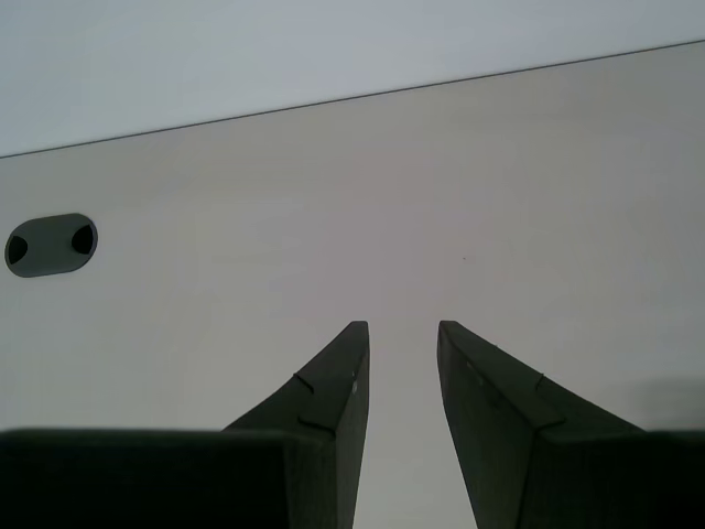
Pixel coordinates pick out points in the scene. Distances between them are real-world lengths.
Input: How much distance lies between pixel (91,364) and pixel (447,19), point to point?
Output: 46 cm
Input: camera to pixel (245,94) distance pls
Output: 43 cm
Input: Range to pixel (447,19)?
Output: 37 cm
